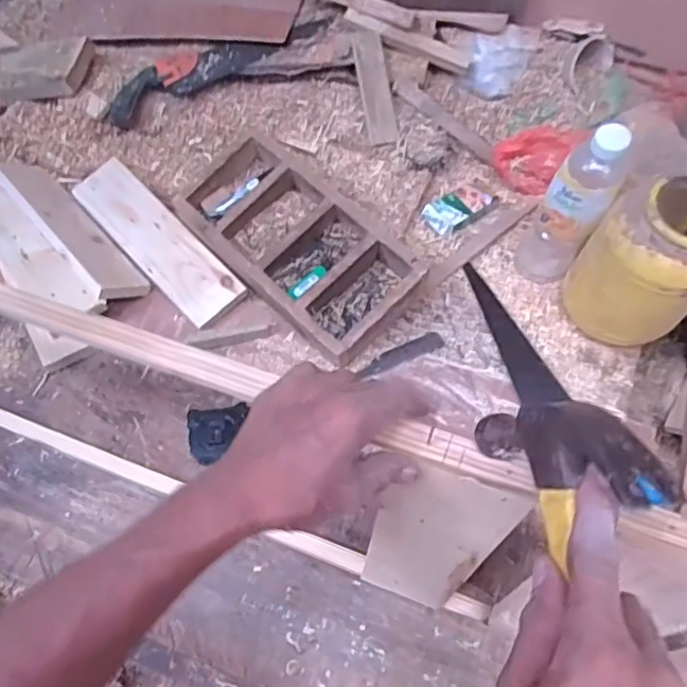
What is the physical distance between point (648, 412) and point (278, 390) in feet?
2.830

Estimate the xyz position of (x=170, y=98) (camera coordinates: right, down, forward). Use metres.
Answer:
(-0.304, -0.422, 1.050)

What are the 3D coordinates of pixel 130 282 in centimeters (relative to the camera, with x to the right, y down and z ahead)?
(-33.8, -9.5, 92.6)

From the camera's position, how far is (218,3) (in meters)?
1.084

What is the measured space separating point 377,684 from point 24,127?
3.469 ft

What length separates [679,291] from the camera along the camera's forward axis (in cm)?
78.4

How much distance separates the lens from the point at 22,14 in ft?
3.760

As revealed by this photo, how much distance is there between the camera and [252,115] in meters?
1.064

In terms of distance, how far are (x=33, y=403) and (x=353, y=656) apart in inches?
22.12

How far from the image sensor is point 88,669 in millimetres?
296

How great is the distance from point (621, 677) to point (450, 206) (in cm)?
83.1

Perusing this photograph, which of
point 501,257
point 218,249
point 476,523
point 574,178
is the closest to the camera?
point 476,523

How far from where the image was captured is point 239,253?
0.894m

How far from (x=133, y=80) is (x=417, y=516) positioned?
894mm

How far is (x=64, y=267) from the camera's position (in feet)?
2.954

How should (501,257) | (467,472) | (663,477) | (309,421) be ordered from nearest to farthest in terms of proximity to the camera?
1. (663,477)
2. (309,421)
3. (467,472)
4. (501,257)

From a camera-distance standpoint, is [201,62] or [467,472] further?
[201,62]

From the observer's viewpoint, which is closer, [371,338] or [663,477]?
[663,477]

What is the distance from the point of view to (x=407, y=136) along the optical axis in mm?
1037

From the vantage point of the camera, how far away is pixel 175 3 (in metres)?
1.104

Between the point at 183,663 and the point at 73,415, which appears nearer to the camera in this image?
the point at 73,415

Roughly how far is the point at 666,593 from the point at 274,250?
2.100 feet

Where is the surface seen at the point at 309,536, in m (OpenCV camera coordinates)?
(-0.046, 0.249, 0.754)
